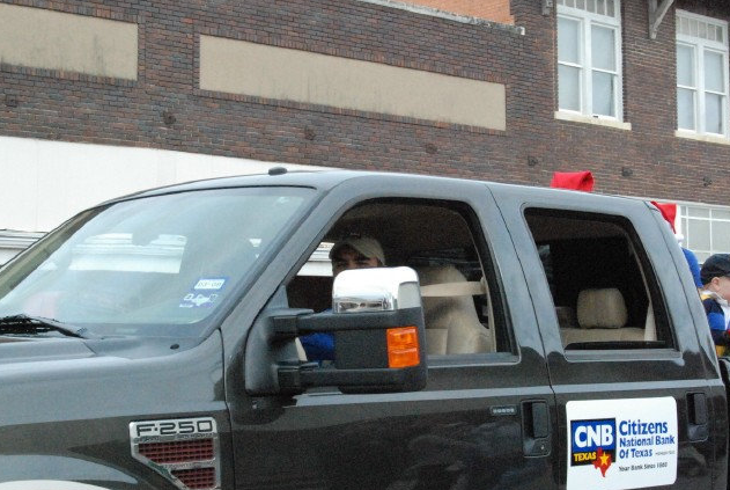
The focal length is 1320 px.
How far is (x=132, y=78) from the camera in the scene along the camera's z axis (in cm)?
1734

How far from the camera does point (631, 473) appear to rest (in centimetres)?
459

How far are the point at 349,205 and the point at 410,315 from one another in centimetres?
82

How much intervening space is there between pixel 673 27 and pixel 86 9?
11.8 m

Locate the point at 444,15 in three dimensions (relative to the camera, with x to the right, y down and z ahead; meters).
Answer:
(1.24, -3.56, 20.62)

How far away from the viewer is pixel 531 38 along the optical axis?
21902 millimetres

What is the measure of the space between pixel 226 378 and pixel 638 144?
813 inches

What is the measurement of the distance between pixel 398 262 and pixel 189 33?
13725 mm

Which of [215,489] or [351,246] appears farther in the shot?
[351,246]

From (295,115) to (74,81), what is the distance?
3.42 m

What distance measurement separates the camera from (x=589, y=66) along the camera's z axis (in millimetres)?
22942

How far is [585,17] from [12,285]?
64.4 feet

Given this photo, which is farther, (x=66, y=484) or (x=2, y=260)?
(x=2, y=260)

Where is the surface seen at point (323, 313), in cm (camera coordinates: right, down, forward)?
(-11, 18, 351)

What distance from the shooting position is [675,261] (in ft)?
17.1

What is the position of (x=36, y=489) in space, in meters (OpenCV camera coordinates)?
(-0.77, 0.57, 3.12)

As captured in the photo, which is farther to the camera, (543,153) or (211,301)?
(543,153)

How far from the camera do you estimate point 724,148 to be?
2502 cm

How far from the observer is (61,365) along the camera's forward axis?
338 centimetres

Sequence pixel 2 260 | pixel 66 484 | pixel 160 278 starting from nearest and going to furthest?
pixel 66 484 < pixel 160 278 < pixel 2 260

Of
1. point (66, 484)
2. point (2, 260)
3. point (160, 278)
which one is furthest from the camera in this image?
point (2, 260)

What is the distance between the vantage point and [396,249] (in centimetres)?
468

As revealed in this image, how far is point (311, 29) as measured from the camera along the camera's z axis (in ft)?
62.8
